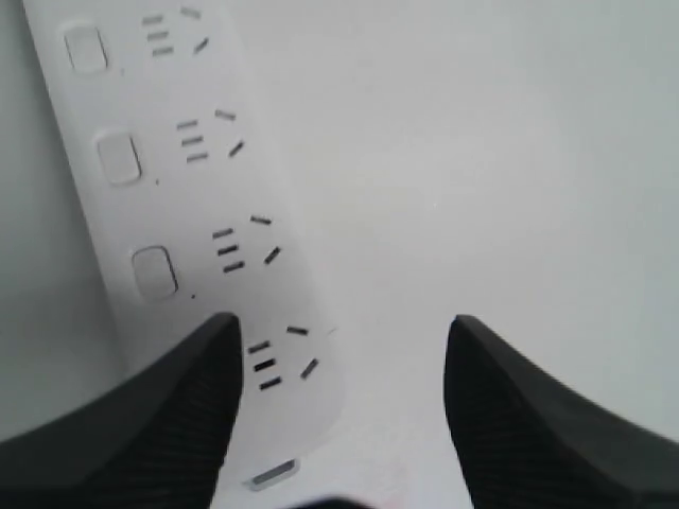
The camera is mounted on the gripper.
Measured at the fingertips, my distance to the power strip at 213,191 is 96 millimeters.
